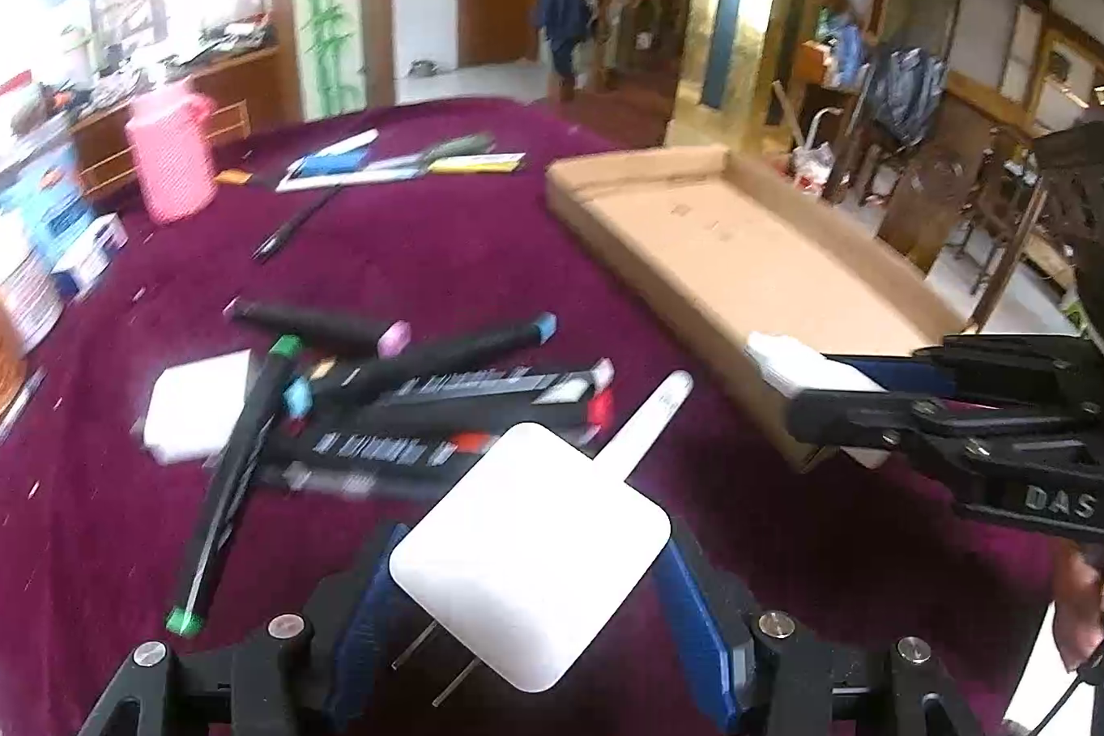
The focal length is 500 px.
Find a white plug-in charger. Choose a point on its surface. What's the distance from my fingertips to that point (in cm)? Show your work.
Where the fingertips would meet: at (528, 526), depth: about 13.1 cm
White plug-in charger: at (529, 563), depth: about 9.7 cm
Ahead = object depth - fingertip depth = 9.7 - 13.1 = -3.4 cm
Right of the fingertips: about 0.0 cm
Down from the fingertips: about -0.1 cm
Total distance = sqrt(ahead^2 + right^2 + down^2) = sqrt((-3.4)^2 + 0.0^2 + (-0.1)^2) = 3.4 cm
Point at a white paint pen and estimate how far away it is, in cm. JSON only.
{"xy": [653, 420], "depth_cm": 21.8}
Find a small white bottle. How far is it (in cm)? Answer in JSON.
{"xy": [790, 363], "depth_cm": 15.2}
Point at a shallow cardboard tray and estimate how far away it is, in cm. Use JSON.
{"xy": [726, 238], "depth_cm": 36.9}
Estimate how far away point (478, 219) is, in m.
0.388
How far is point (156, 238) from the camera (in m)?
0.371
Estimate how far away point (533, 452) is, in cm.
11.2
